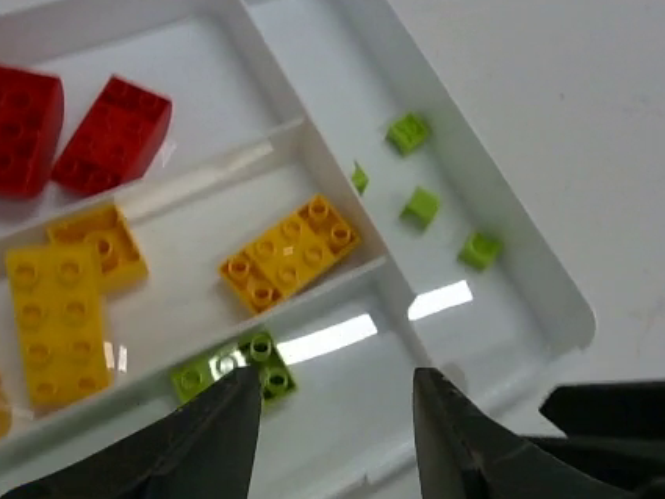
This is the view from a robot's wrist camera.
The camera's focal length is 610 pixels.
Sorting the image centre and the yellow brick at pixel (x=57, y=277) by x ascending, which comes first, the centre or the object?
The object.
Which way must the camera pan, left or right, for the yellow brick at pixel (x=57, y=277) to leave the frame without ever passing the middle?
Right.
